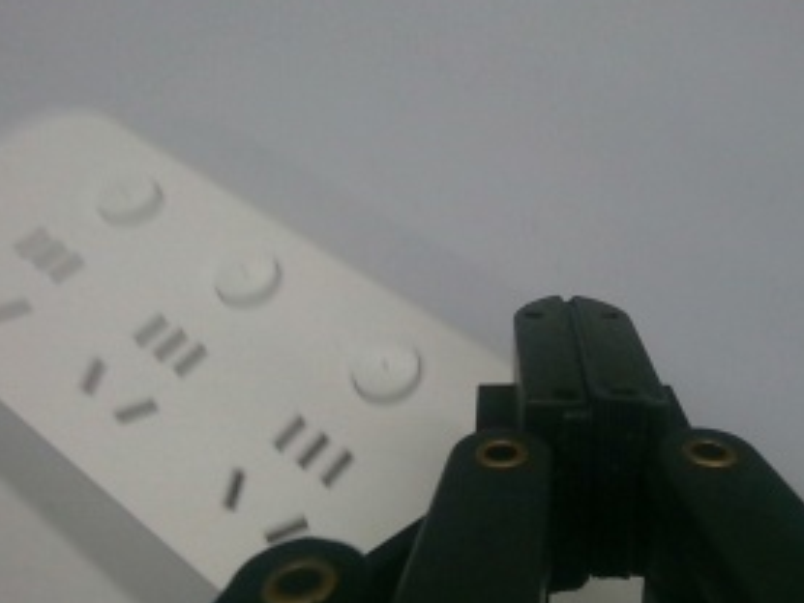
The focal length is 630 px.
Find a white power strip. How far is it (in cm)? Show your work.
Position in the image: (245, 387)
Endpoints: (87, 471), (248, 209)
Apparent span = sqrt((248 - 87)^2 + (471 - 209)^2) = 308 px
Physical span: about 6.9 cm
Distance = focal length * physical span / apparent span = 630 * 6.9 / 308 = 14.1 cm
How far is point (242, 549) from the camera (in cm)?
11.3
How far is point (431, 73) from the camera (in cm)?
24.5
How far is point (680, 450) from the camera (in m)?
0.070
